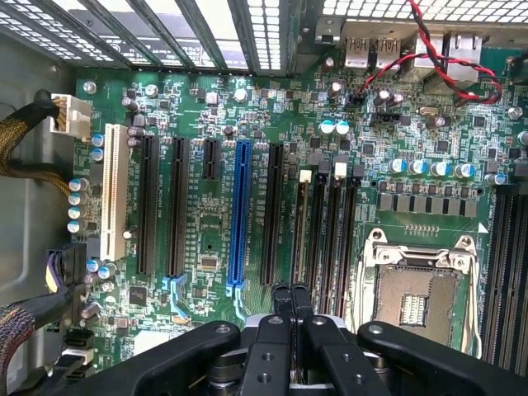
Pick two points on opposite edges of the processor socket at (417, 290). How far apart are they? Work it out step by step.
Real size ≈ 7.5 cm
Opposite edges: (356, 285), (476, 296)
Size in the image = √((476 − 356)² + (296 − 285)²) = 121 px
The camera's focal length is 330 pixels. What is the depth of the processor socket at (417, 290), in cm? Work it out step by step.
Distance = focal length × real size ÷ size in the image = 330 × 7.5 ÷ 121 = 20.5 cm
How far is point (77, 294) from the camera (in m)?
0.21
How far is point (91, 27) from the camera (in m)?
0.15
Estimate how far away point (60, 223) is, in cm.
21.3
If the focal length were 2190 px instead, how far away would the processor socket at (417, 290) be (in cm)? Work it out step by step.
Distance = focal length × real size ÷ size in the image = 2190 × 7.5 ÷ 121 = 135.7 cm
